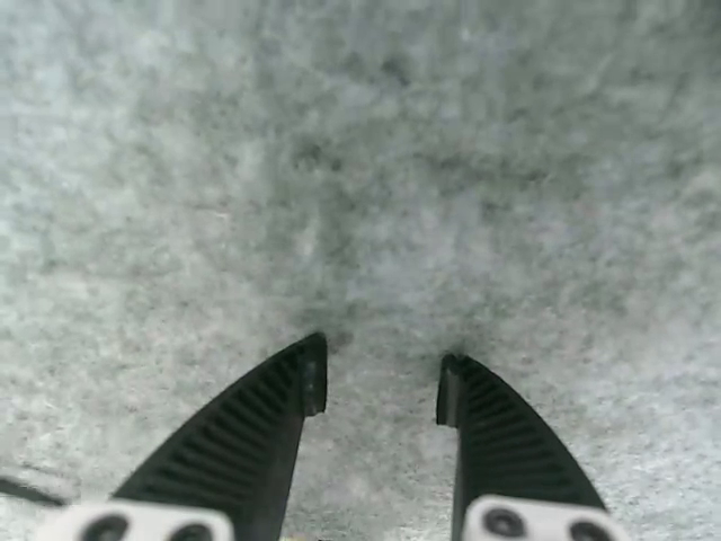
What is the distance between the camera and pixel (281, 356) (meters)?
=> 0.111 meters
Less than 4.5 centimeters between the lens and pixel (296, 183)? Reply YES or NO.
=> NO
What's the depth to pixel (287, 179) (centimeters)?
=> 9.1 centimeters
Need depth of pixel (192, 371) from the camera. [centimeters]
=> 12.9 centimeters
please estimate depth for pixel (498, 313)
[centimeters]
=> 10.9 centimeters
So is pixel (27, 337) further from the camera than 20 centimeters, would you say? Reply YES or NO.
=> NO
